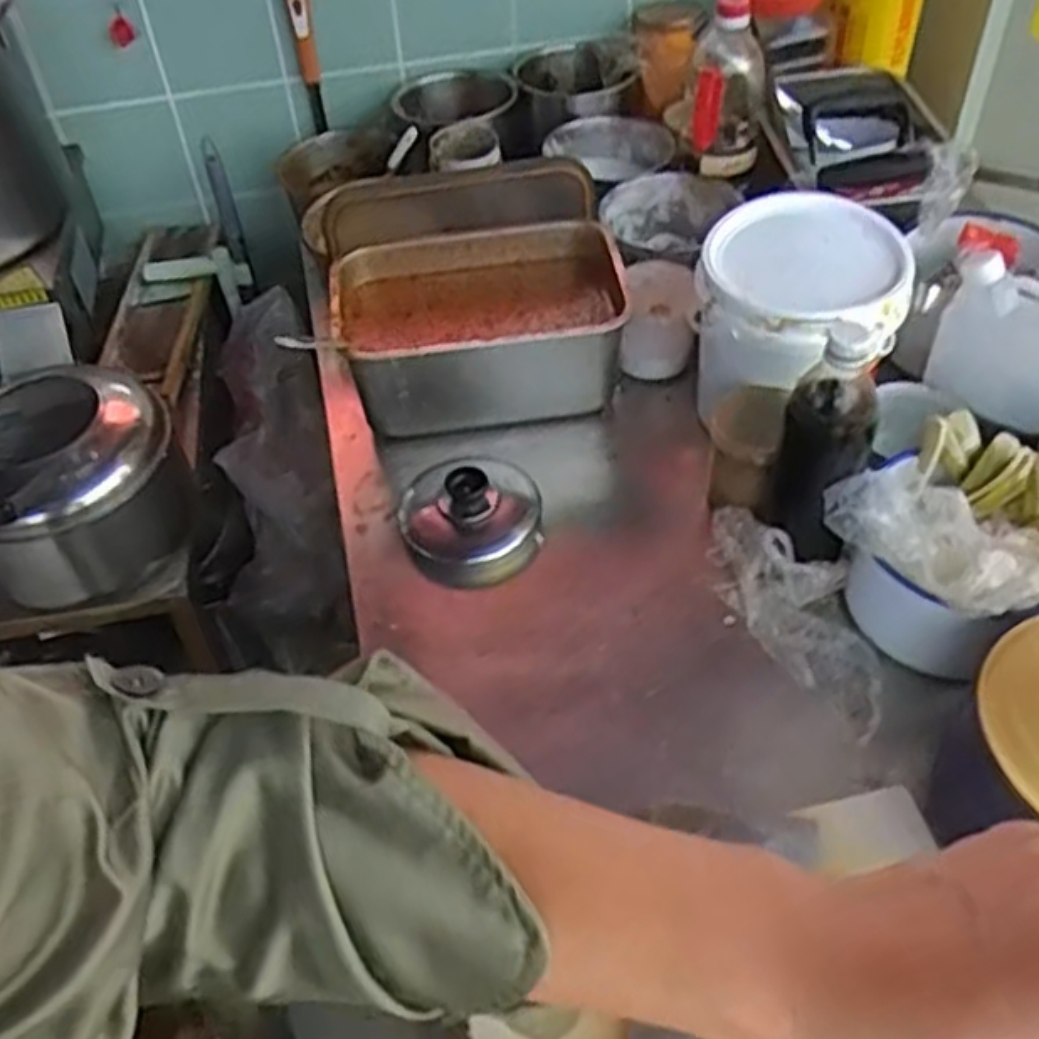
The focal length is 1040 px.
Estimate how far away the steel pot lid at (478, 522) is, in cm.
92.3
